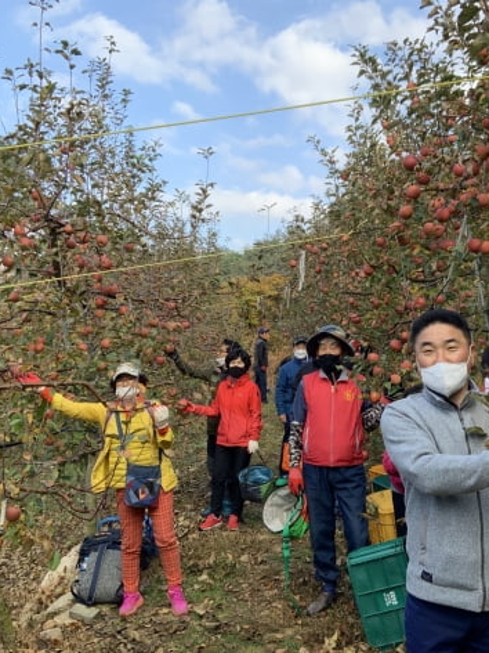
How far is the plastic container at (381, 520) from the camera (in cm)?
420.3
